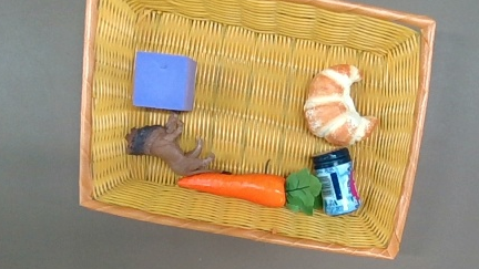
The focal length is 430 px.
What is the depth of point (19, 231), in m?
0.584
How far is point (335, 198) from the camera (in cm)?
54.6
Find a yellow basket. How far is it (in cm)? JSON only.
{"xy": [253, 53], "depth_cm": 55.1}
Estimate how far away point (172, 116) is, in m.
0.555
